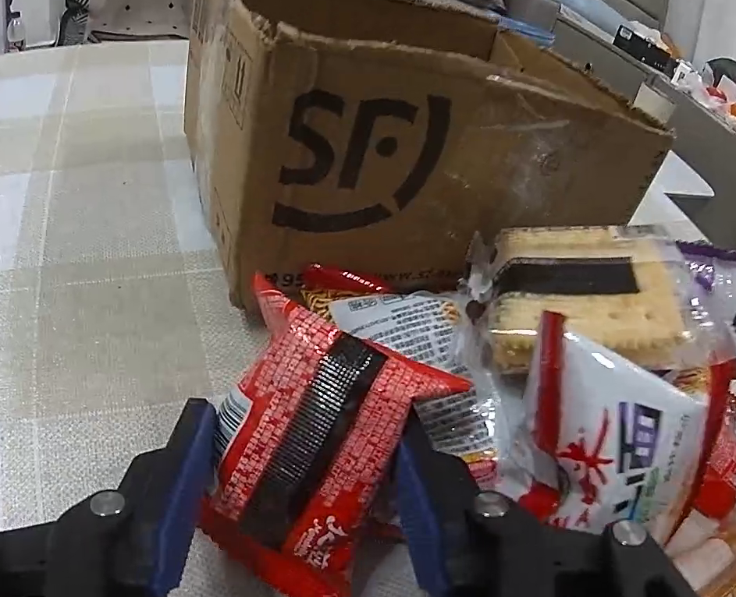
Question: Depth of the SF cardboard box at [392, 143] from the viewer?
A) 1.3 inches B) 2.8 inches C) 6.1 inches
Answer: C

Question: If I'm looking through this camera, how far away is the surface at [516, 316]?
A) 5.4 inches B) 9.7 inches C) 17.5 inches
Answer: A

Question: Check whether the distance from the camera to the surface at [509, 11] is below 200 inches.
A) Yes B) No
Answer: A

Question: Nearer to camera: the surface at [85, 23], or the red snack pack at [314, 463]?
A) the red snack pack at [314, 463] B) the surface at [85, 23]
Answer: A

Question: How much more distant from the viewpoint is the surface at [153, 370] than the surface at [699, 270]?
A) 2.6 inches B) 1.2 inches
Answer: B

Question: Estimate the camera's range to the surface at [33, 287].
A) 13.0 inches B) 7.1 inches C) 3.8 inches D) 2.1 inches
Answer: B

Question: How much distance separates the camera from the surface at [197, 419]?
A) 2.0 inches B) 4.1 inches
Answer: B

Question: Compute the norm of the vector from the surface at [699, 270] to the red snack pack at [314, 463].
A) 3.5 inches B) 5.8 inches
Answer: B

